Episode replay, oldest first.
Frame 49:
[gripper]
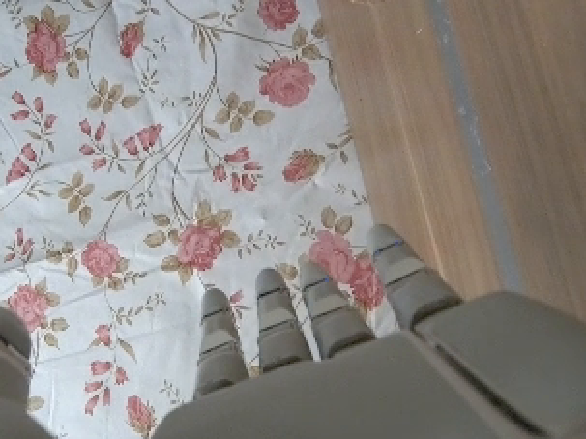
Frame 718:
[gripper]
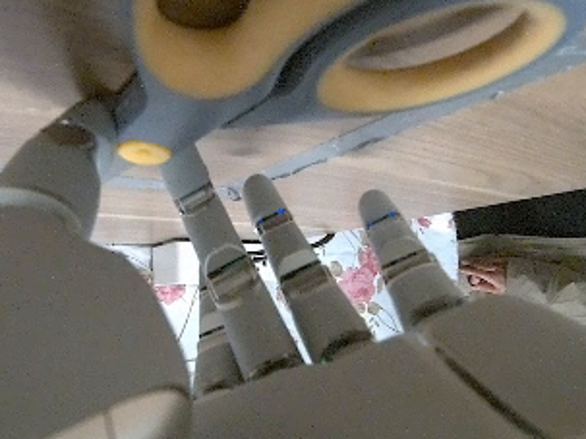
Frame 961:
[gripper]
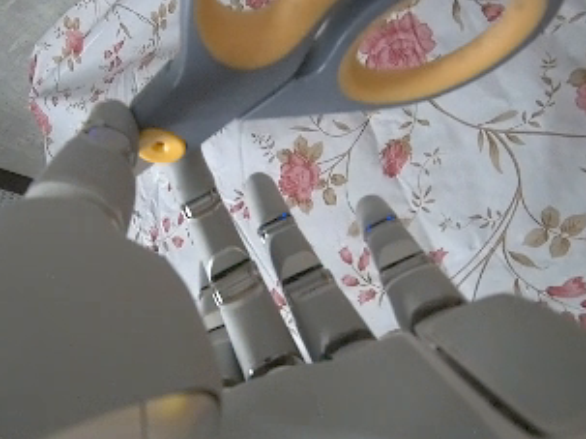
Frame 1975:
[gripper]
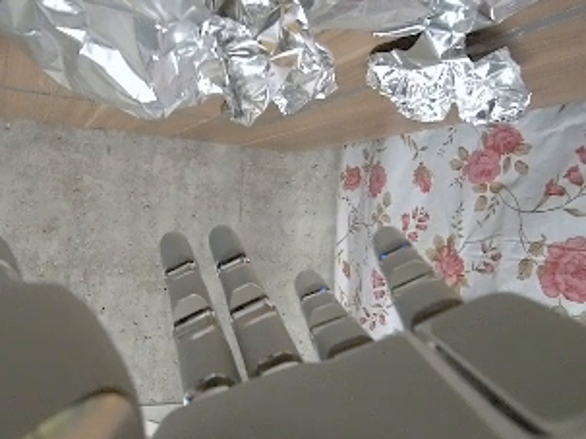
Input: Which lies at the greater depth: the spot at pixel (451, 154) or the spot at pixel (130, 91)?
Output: I'd go with the spot at pixel (451, 154).
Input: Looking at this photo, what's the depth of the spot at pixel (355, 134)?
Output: Roughly 867 mm.
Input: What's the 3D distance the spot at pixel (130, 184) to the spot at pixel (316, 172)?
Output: I get 466 mm.
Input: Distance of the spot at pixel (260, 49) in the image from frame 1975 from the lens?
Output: Looks like 257 mm.
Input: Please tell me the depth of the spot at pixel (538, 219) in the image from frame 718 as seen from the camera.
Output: 1236 mm from the camera.
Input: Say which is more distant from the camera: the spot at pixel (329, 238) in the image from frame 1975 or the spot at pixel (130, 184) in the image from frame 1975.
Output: The spot at pixel (329, 238) in the image from frame 1975 is further.
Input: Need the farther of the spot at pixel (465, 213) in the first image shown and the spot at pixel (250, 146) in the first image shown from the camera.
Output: The spot at pixel (250, 146) in the first image shown lies farther out.
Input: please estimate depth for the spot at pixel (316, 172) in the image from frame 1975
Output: Roughly 1114 mm.
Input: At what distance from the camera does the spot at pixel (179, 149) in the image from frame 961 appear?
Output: Roughly 129 mm from the viewpoint.
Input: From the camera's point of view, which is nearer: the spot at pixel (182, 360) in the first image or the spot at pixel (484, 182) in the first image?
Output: Closer: the spot at pixel (484, 182) in the first image
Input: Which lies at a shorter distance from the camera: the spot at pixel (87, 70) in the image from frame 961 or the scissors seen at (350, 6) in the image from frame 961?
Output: The scissors seen at (350, 6) in the image from frame 961 is the nearer one.
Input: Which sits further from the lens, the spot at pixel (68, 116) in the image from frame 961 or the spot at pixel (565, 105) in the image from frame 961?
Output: The more distant is the spot at pixel (68, 116) in the image from frame 961.
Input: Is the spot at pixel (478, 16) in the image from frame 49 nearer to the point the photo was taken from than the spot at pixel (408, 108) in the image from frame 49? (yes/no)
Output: yes
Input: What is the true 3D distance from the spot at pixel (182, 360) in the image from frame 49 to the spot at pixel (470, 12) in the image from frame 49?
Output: Best guess: 421 mm.
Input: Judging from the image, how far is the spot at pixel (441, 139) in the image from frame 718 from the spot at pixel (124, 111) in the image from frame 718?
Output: Around 134 mm, point to point.
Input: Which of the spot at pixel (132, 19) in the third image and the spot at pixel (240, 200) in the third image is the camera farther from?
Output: It would be the spot at pixel (132, 19) in the third image.
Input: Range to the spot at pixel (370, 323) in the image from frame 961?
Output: Roughly 525 mm from the viewpoint.
